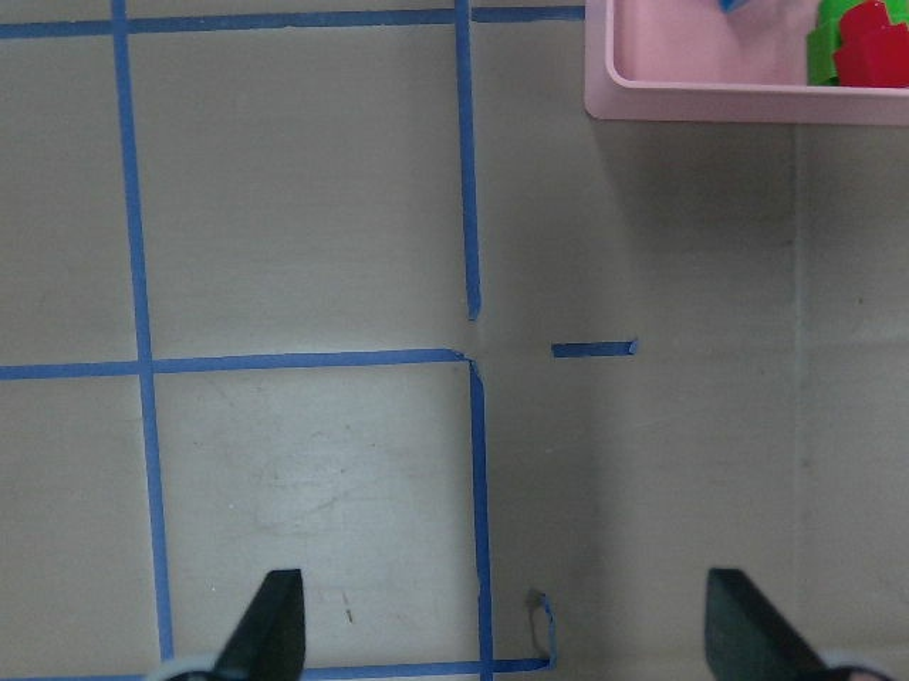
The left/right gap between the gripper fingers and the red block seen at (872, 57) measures 24.8 centimetres to the right.
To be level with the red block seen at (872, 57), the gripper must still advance 28.3 centimetres.
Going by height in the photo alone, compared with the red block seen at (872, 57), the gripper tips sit lower.
